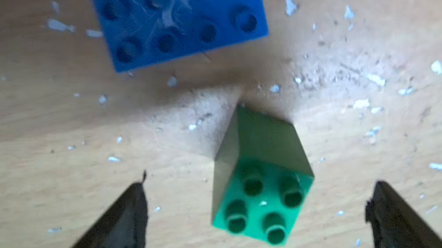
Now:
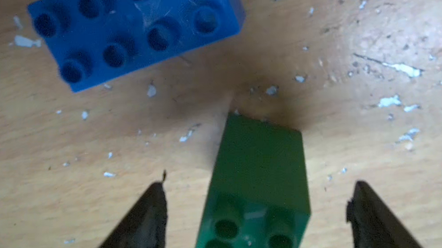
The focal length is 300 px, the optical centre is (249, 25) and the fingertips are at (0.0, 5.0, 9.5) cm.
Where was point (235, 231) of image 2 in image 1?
[259, 188]
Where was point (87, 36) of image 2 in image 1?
[145, 24]
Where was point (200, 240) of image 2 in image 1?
[224, 200]
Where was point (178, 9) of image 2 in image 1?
[226, 11]
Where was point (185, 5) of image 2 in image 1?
[231, 8]
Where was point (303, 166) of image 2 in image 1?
[302, 148]
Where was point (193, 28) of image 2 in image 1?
[236, 27]
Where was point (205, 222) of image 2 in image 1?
[233, 182]
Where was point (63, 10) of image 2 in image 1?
out of view
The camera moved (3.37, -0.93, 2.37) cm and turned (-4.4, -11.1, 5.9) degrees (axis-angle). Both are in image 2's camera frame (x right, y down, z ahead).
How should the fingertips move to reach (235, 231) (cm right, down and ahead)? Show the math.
In image 1: (259, 188)
Lens distortion: small
Without the rotation = (259, 188) rotated by (4.4, 11.1, -5.9) degrees = (332, 159)
Parallax in x = 332 − 235 = 97 px
Pixels from centre = 332 − 249 = 83 px
Depth = (focal length × move right − pixels from centre × move ahead) / parallax = (300 × 3.37 − 83 × 2.37) / 97 = (1011 − 196.71) / 97 = 814.29 / 97 = 8.4 cm
Right of the camera ≈ -0.4 cm
Down from the camera ≈ 5.4 cm
From the fingertips = (right, down, depth) − fingertips = (-0.4, 5.4, 8.4) − (0.0, 5.0, 9.5) = (-0.4, 0.4, -1.1) cm
Between the fingers? yes
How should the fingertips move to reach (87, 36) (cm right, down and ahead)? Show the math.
In image 1: (145, 24)
Lens distortion: small
Without the rotation = (145, 24) rotated by (4.4, 11.1, -5.9) degrees = (206, 9)
Parallax in x = 206 − 87 = 119 px
Pixels from centre = 206 − 249 = -43 px
Depth = (focal length × move right − pixels from centre × move ahead) / parallax = (300 × 3.37 − (-43) × 2.37) / 119 = (1011 − (-101.91)) / 119 = 1112.91 / 119 = 9.4 cm
Right of the camera = (x − centre x) × depth / focal length = (87 − 249) × 9.4 / 300 = -5.1 cm
Down from the camera = (y − centre y) × depth / focal length = (36 − 25) × 9.4 / 300 = 0.3 cm
From the fingertips = (right, down, depth) − fingertips = (-5.1, 0.3, 9.4) − (0.0, 5.0, 9.5) = (-5.1, -4.7, -0.1) cm
Between the fingers? no
